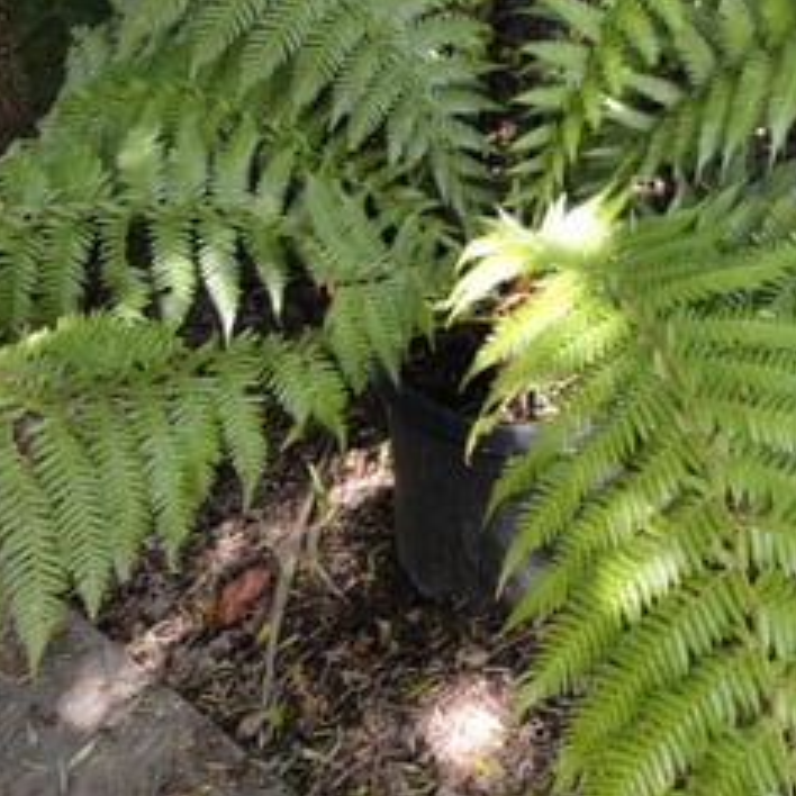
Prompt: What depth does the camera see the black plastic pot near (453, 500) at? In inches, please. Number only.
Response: 67.9

